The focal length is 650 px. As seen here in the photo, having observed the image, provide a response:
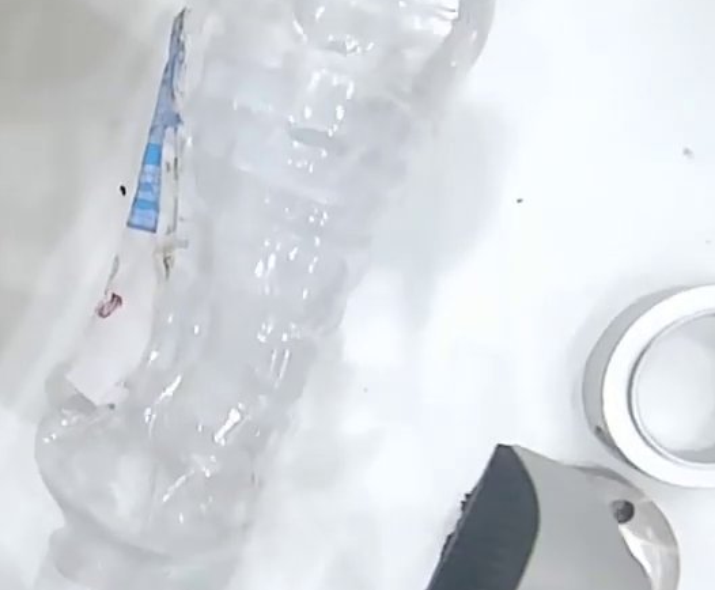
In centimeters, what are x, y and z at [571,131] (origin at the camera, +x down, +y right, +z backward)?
(-3.9, 5.3, -19.4)

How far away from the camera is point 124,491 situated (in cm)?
13.3

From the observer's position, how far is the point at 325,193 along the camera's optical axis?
0.133 meters

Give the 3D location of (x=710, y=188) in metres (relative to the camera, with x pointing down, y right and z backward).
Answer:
(-0.024, 0.087, -0.194)

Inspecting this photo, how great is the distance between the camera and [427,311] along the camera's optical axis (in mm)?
194

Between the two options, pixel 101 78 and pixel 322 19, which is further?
pixel 101 78

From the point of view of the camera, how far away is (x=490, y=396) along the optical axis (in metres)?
0.194

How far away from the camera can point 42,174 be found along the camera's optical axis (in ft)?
0.639

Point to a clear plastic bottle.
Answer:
(275, 254)

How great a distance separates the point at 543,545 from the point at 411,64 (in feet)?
0.295

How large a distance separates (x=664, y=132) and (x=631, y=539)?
0.105m

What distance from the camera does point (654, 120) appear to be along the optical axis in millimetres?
194

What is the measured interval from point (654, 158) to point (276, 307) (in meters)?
0.113

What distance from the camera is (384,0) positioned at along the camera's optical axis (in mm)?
133

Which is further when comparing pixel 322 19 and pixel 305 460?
pixel 305 460

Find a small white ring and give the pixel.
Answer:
(693,381)

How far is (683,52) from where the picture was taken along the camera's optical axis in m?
0.195

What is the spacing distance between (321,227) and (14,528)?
0.151m
